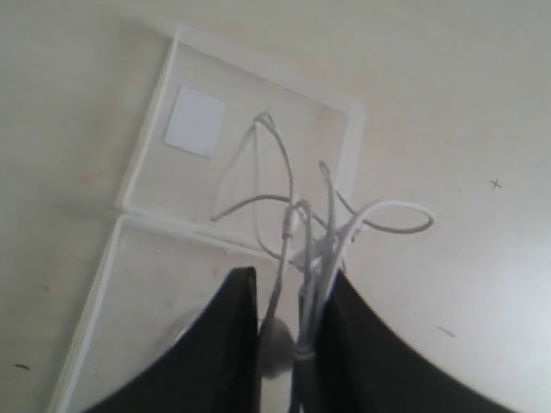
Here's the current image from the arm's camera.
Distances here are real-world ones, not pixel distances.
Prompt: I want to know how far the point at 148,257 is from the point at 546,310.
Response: 267 millimeters

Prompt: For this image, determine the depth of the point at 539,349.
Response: 304 millimeters

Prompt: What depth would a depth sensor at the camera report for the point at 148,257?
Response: 207 millimeters

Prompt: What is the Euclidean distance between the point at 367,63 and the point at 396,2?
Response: 53 millimeters

